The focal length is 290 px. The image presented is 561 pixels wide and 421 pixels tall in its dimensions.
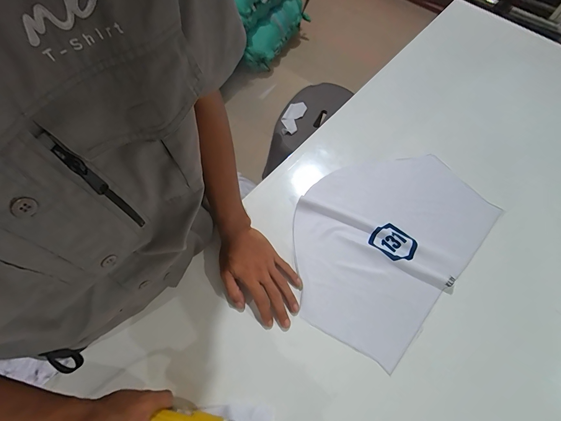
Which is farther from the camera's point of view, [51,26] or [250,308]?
[250,308]

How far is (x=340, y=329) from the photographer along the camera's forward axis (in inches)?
18.99

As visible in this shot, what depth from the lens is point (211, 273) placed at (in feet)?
1.73

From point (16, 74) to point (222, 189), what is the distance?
31.5cm

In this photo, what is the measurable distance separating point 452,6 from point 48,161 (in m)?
1.08

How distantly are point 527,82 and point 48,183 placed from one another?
1103mm

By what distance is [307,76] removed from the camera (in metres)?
1.84

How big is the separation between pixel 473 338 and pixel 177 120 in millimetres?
1025

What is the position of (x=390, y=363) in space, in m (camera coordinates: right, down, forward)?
(0.173, 0.240, 0.457)

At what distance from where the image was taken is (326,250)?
54.2 centimetres

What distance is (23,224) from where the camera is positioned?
20.3 cm

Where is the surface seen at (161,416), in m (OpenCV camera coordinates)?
(-0.149, 0.258, 0.366)

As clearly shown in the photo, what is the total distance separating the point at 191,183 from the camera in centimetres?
31.0

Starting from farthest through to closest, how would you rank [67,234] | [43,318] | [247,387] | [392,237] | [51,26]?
[392,237]
[247,387]
[43,318]
[67,234]
[51,26]

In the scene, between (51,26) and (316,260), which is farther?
(316,260)

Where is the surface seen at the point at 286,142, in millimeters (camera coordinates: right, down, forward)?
(22, -248, 1071)

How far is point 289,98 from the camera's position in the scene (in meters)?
1.85

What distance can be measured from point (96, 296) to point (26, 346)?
0.08 metres

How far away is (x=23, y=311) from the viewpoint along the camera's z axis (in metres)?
0.26

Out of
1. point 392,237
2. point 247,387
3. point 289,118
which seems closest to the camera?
point 247,387

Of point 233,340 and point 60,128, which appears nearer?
point 60,128

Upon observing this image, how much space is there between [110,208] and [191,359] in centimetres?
32.5

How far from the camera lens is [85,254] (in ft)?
0.84
